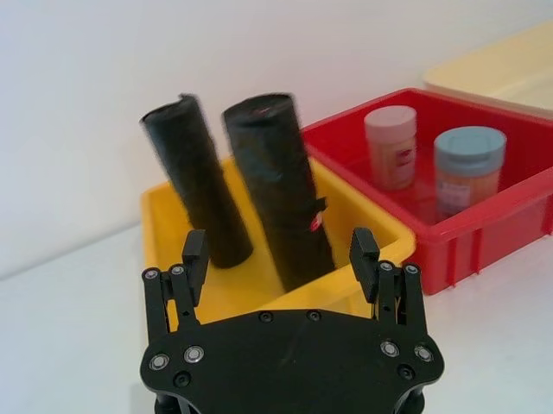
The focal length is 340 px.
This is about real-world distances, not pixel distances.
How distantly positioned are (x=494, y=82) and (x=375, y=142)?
279 millimetres

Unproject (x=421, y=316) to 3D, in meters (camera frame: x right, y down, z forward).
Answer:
(0.057, 0.046, 0.136)

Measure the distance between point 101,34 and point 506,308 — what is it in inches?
17.26

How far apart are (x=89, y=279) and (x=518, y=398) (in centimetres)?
39.4

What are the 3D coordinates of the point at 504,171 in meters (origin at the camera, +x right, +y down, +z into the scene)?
(0.218, -0.030, 0.325)

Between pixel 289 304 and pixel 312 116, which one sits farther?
pixel 312 116

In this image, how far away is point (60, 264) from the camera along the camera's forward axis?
0.41 meters

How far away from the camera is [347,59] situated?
45.7 cm

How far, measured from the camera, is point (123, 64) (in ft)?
1.22

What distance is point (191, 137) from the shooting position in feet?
0.86

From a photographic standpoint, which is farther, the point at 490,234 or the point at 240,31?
the point at 240,31

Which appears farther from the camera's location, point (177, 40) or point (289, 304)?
point (177, 40)

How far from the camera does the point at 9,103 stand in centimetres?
35.1

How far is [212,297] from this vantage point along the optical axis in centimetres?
30.8

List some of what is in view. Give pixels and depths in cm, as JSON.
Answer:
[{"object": "white desk", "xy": [70, 328], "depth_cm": 32.1}, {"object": "plain black roll", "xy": [193, 181], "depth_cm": 27.6}, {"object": "garbage bag", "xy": [277, 190], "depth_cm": 21.6}, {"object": "yellow bin", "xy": [155, 232], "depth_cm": 32.0}]

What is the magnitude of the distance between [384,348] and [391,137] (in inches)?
10.40

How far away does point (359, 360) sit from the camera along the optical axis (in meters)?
0.10

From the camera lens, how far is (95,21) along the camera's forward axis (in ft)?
1.13
